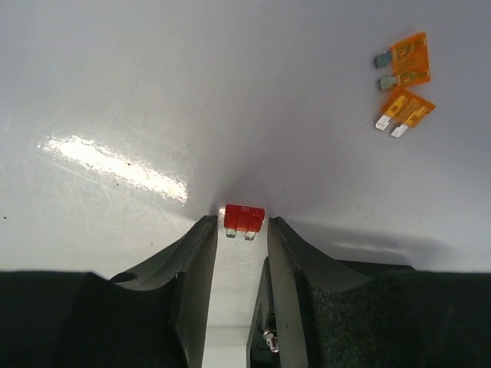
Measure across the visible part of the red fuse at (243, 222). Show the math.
True span ≈ 1.8 cm
Opposite edges: (224, 219), (261, 225)
Span in pixels = √((261 − 224)² + (225 − 219)²) = 37 px
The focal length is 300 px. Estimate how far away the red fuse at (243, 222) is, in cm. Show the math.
Distance = focal length × true span ÷ span in pixels = 300 × 1.8 ÷ 37 = 14.6 cm
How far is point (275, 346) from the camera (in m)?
0.159
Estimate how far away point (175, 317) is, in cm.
6.4
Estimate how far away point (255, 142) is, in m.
0.133
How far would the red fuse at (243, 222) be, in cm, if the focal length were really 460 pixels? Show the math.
Distance = focal length × true span ÷ span in pixels = 460 × 1.8 ÷ 37 = 22.4 cm
